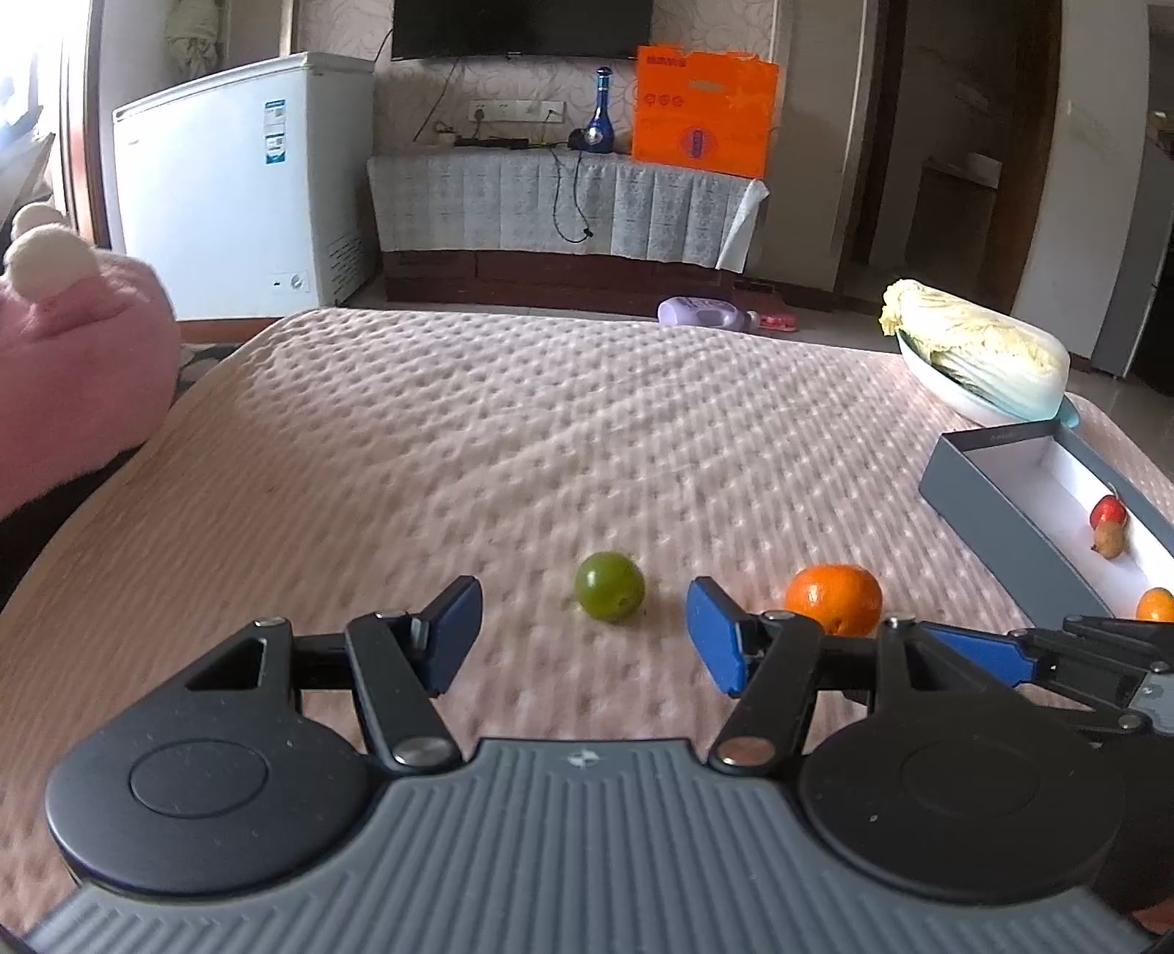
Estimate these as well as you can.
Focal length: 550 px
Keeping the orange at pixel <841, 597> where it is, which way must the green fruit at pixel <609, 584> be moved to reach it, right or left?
right
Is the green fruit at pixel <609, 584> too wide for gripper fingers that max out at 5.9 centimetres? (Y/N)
N
